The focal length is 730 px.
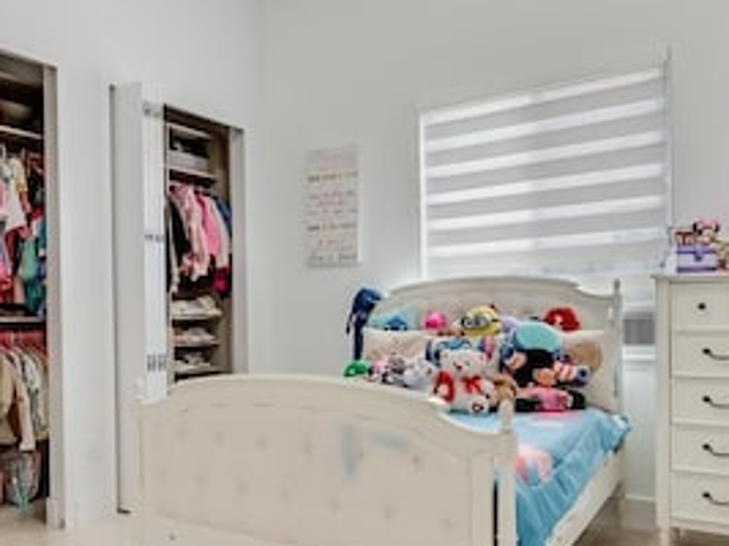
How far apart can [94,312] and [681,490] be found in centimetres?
260

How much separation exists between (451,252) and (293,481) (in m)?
2.14

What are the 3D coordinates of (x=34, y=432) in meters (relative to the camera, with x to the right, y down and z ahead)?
(-1.58, 0.76, 3.19)

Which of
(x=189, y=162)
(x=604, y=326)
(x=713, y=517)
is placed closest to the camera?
(x=713, y=517)

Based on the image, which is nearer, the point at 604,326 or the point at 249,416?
the point at 249,416

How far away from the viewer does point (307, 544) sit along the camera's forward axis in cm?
208

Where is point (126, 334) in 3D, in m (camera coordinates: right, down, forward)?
(-1.20, 0.31, 3.46)

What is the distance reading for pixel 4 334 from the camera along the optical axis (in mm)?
3293

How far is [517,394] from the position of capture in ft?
10.1

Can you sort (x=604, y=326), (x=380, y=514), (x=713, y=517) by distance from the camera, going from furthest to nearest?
(x=604, y=326) → (x=713, y=517) → (x=380, y=514)

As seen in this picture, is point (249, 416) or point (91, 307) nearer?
point (249, 416)

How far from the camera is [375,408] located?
6.53 feet

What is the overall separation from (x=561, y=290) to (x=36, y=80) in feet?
8.78

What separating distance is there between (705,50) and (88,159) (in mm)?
2807

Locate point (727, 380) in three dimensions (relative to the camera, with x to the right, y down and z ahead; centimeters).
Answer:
(126, 40, 289)

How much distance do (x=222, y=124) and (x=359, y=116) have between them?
0.81m

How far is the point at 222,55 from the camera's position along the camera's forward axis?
4348mm

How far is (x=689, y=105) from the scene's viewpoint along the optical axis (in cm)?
354

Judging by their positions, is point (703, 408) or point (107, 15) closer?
point (703, 408)

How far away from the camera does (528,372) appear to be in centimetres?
320

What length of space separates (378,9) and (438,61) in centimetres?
51

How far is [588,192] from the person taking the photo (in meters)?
3.73

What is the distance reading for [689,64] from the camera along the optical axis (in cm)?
355
